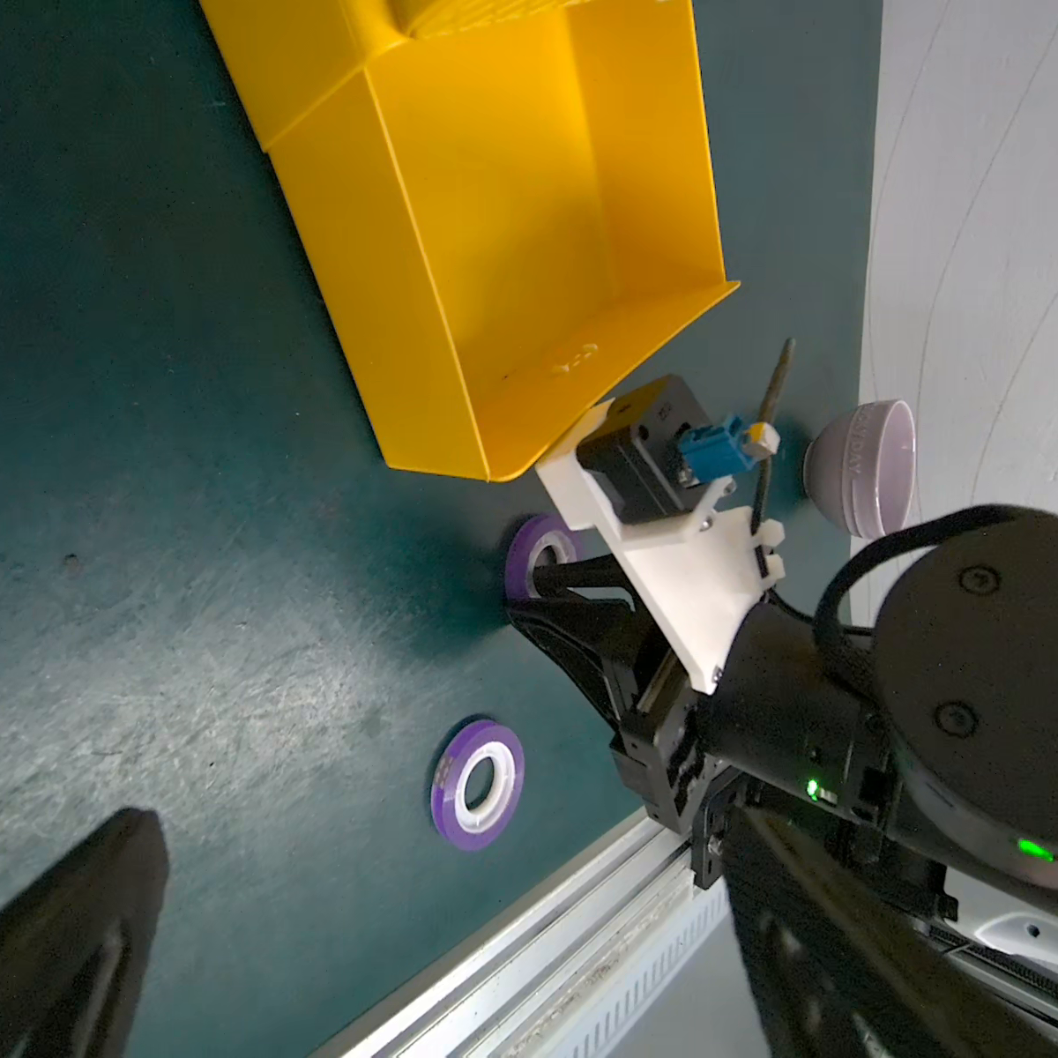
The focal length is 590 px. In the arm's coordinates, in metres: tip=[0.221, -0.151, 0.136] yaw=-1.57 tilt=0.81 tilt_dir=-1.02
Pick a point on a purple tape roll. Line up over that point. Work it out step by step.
Purple tape roll: pixel (470, 828)
Where the gripper would land: (190, 660)
Offset right in the picture ~ 0.120 m
Offset up in the picture ~ -0.098 m
Picture right, in the arm's axes = (cos(yaw), sin(yaw)) = (cos(-1.57), sin(-1.57)) = (0.001, -1.000)
Picture up, in the arm's axes = (-sin(yaw), cos(yaw)) = (1.000, 0.001)
Move = offset right * picture right + offset up * picture up = 0.120 * (0.001, -1.000) + (-0.098) * (1.000, 0.001) = (-0.098, -0.120) m
Target = tip + move = (0.221, -0.151) + (-0.098, -0.120) = (0.123, -0.271) m
Distance to move = sqrt((-0.098)**2 + (-0.120)**2) = 0.155 m
Already lined up (within 0.02 m)? 0.155 >= 0.02, so no
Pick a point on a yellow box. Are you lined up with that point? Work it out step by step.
Yellow box: pixel (494, 170)
Where the gripper would land: (190, 660)
Offset right in the picture ~ 0.127 m
Offset up in the picture ~ 0.174 m
Picture right, in the arm's axes = (cos(yaw), sin(yaw)) = (cos(-1.57), sin(-1.57)) = (0.001, -1.000)
Picture up, in the arm's axes = (-sin(yaw), cos(yaw)) = (1.000, 0.001)
Move = offset right * picture right + offset up * picture up = 0.127 * (0.001, -1.000) + 0.174 * (1.000, 0.001) = (0.174, -0.127) m
Target = tip + move = (0.221, -0.151) + (0.174, -0.127) = (0.395, -0.278) m
Distance to move = sqrt(0.174**2 + (-0.127)**2) = 0.215 m
Lined up (within 0.02 m)? 0.215 >= 0.02, so no
